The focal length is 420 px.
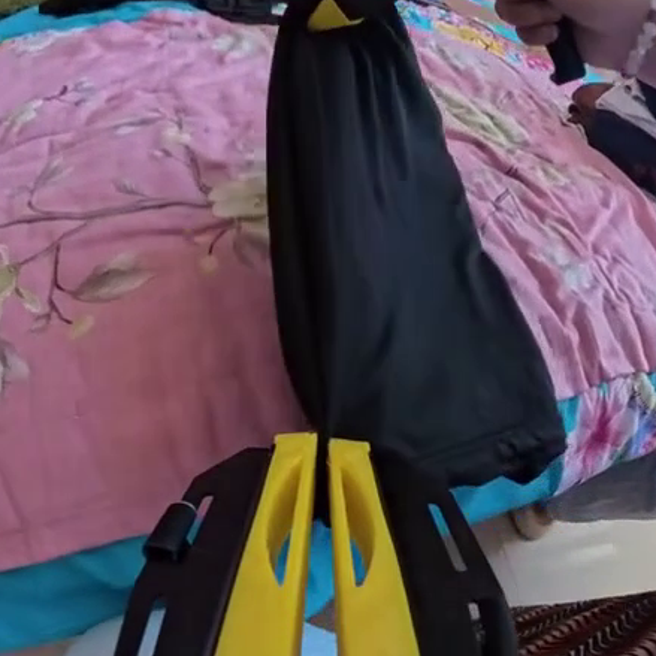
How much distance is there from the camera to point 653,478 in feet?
1.571

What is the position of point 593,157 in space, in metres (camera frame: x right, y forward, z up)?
(0.440, 0.618, 0.313)

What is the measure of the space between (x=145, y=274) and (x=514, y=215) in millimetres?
370

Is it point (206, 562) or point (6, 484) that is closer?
point (206, 562)

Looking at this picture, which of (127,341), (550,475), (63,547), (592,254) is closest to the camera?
(63,547)

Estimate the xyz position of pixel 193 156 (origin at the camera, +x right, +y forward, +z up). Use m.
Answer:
(-0.117, 0.357, 0.157)

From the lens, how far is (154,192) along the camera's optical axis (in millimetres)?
322

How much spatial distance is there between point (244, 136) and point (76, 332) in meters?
0.261

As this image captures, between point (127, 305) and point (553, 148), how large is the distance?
2.061 feet

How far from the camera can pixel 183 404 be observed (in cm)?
23.3

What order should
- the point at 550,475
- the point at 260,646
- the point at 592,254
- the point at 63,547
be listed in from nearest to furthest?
the point at 260,646
the point at 63,547
the point at 550,475
the point at 592,254

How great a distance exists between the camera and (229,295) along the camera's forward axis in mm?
282

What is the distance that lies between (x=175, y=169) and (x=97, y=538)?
0.955 feet

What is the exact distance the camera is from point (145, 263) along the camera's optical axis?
0.282 m

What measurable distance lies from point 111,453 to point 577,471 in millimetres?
401

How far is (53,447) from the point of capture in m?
0.201

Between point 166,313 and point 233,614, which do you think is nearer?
point 233,614

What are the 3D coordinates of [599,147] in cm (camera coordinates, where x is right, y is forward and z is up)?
(48.3, 65.6, 35.7)

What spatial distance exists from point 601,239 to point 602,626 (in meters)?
0.455

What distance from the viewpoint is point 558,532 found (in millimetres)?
838

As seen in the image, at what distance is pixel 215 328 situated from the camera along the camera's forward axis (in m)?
0.265

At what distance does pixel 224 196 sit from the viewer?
1.109 feet
